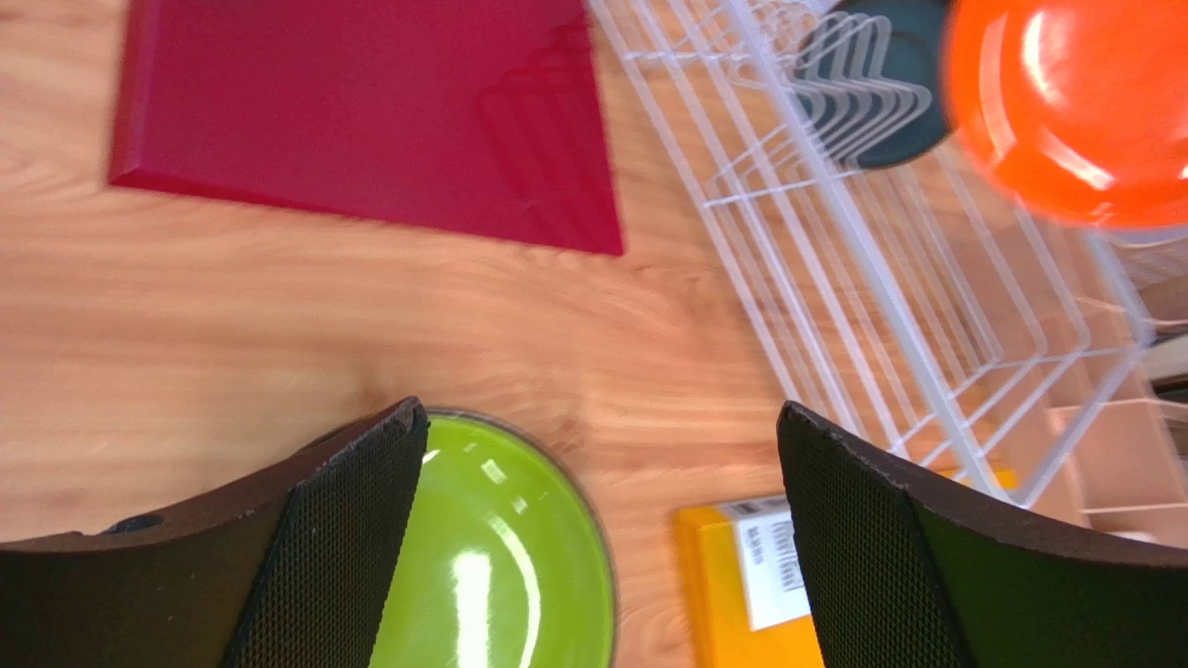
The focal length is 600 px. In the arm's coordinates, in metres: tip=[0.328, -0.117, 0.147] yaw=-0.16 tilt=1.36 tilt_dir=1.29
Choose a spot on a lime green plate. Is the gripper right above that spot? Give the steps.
Lime green plate: pixel (501, 597)
Going straight down, the gripper lands at: (454, 497)
Gap right in the image ≈ 0.025 m
Gap up in the image ≈ -0.036 m
Image right, in the arm's axes = (cos(yaw), sin(yaw)) = (cos(-0.16), sin(-0.16)) = (0.987, -0.159)
Image up, in the arm's axes = (-sin(yaw), cos(yaw)) = (0.159, 0.987)
Move = gap right · image right + gap up · image up = 0.025 · (0.987, -0.159) + (-0.036) · (0.159, 0.987) = (0.019, -0.040) m
Goal = tip + move = (0.328, -0.117) + (0.019, -0.040) = (0.347, -0.157) m
Length of the move = √(0.019² + (-0.040)²) = 0.044 m
Lined up (within 0.02 m)? 0.044 ≥ 0.02, so no
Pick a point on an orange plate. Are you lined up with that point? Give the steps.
Orange plate: pixel (1065, 86)
Going straight down, the gripper lands at: (454, 497)
Gap right in the image ≈ 0.187 m
Gap up in the image ≈ 0.161 m
Image right, in the arm's axes = (cos(yaw), sin(yaw)) = (cos(-0.16), sin(-0.16)) = (0.987, -0.159)
Image up, in the arm's axes = (-sin(yaw), cos(yaw)) = (0.159, 0.987)
Move = gap right · image right + gap up · image up = 0.187 · (0.987, -0.159) + 0.161 · (0.159, 0.987) = (0.210, 0.129) m
Goal = tip + move = (0.328, -0.117) + (0.210, 0.129) = (0.538, 0.012) m
Length of the move = √(0.210² + 0.129²) = 0.246 m
Lined up (within 0.02 m)? 0.246 ≥ 0.02, so no
